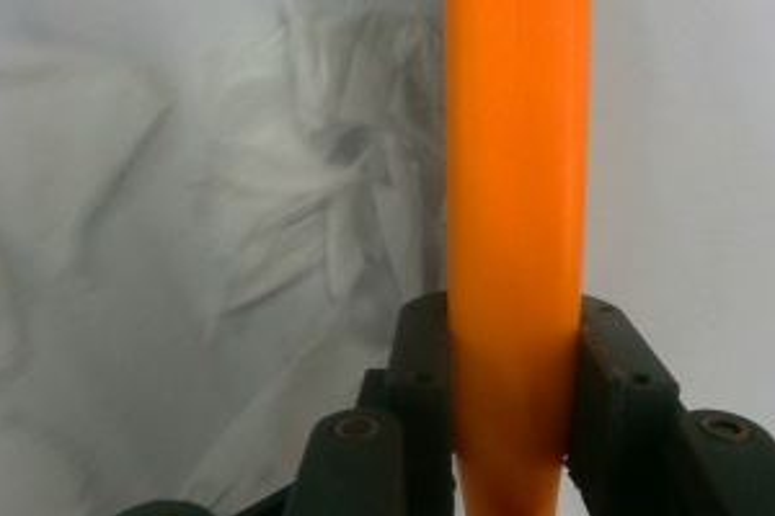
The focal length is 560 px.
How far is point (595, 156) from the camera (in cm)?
15.9
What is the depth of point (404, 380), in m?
0.077
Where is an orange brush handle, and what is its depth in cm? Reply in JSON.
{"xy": [515, 39], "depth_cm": 7.8}
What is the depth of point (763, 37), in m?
0.168
